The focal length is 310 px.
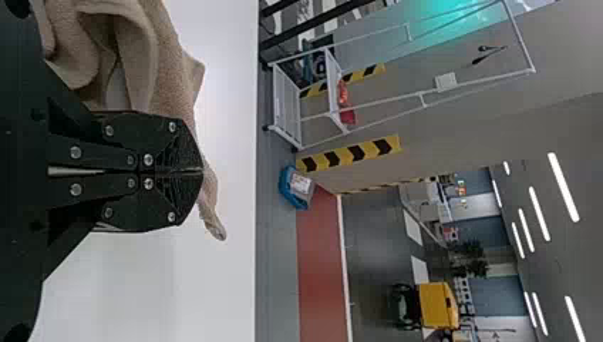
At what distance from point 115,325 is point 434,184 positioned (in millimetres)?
8799

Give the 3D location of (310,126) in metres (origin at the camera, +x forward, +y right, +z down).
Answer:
(2.414, 0.035, -0.340)

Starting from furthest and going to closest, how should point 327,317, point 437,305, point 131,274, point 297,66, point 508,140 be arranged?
point 437,305, point 297,66, point 327,317, point 508,140, point 131,274

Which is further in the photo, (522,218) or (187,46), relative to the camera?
(522,218)

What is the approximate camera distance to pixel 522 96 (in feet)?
5.757

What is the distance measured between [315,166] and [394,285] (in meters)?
2.761

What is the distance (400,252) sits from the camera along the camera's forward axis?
5.265 metres

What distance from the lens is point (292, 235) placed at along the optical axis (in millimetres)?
2136

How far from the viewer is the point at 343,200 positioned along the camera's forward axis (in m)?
3.241

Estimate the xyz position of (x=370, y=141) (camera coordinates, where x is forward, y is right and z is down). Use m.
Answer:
(2.133, 0.443, -0.192)

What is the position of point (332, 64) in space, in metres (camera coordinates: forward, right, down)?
(2.164, 0.181, -0.735)

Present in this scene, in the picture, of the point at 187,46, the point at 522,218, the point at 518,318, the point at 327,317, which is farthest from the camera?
the point at 518,318

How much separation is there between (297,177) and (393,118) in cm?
76.5

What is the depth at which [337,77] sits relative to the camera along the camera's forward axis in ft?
7.162

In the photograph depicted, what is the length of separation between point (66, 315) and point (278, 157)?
196.0 centimetres

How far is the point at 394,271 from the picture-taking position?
4.637 meters

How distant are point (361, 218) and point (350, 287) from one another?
38.46 inches

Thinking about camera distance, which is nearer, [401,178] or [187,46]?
[187,46]

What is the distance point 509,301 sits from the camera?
39.038 feet

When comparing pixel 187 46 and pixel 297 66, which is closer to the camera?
pixel 187 46

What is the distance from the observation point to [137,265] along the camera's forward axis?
289mm

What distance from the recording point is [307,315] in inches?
82.54

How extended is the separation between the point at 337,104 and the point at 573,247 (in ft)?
18.653
